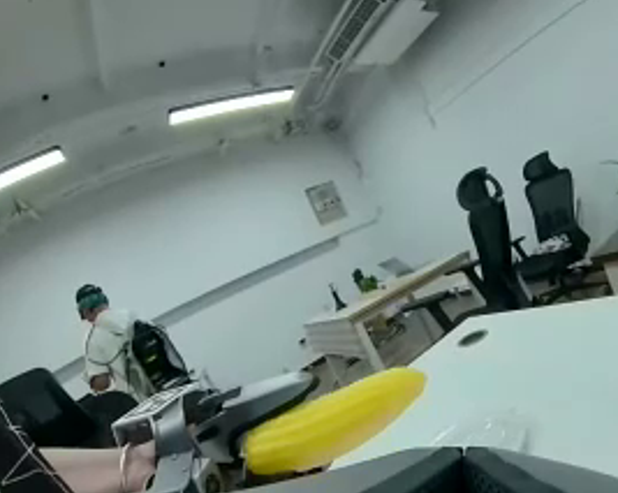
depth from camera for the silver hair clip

I don't see the silver hair clip anywhere in the frame.

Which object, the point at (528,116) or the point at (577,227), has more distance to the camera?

the point at (528,116)

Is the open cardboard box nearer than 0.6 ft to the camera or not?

I can't answer that: there isn't an open cardboard box in the photo.

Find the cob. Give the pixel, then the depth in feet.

(327,420), 0.8 ft

